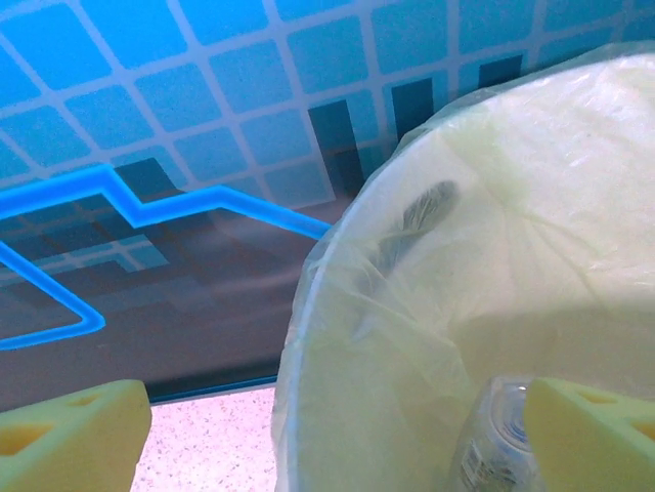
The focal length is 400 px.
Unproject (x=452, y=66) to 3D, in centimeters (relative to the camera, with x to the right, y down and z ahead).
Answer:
(5.9, -8.7, 18.9)

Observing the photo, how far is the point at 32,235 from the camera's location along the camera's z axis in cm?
25.5

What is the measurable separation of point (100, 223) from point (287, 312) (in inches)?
6.39

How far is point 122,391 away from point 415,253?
134mm

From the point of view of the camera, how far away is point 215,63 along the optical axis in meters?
0.18

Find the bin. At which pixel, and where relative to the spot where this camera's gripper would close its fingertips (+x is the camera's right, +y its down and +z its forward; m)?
[338,267], offset (0.002, -0.029, 0.048)

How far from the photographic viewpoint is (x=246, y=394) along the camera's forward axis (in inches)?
17.04

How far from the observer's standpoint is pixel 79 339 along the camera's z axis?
0.36 meters

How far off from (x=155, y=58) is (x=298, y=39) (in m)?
0.07

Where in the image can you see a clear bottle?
[489,443]

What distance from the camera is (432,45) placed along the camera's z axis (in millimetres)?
181

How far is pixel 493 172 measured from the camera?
18.7cm

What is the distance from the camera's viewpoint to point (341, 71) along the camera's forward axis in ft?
0.61

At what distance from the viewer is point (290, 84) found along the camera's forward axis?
0.19 m

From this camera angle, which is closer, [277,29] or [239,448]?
[277,29]

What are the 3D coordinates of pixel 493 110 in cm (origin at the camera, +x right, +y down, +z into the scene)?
(6.9, -5.8, 16.6)

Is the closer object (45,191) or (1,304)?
(45,191)

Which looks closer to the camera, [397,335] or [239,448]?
[397,335]

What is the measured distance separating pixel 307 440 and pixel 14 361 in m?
0.40
